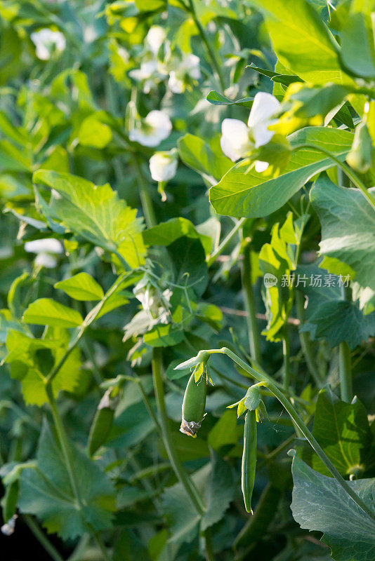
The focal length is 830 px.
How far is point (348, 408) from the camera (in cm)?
41.1
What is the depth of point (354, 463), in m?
0.43
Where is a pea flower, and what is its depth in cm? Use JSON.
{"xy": [251, 132], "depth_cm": 34.5}
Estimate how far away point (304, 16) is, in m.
0.32
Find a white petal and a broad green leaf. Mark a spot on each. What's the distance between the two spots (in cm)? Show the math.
White petal: at (234, 139), depth ≈ 34.9 cm
Broad green leaf: at (283, 186), depth ≈ 36.2 cm
Gap across the image ≈ 2.9 cm
Depth gap = 36.2 − 34.9 = 1.3 cm
Total distance = √(gap across the image² + depth gap²) = √(2.9² + 1.3²) = 3.2 cm
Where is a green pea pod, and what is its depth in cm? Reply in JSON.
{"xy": [249, 458], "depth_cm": 35.4}
